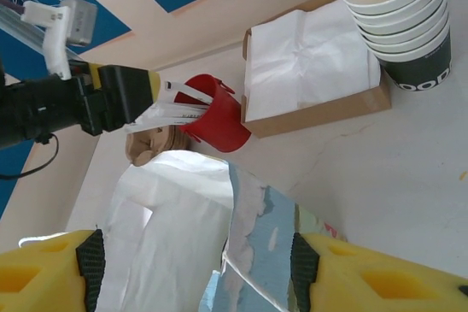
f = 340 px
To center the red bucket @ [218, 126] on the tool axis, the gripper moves 1.4 in to the right and 6.8 in down.
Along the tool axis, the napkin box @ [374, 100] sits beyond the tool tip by 13.4 in.
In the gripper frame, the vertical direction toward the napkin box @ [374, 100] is down.
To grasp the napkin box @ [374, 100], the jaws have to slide right.
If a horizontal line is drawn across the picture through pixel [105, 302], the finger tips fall above it.
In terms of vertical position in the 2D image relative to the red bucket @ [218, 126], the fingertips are further down.
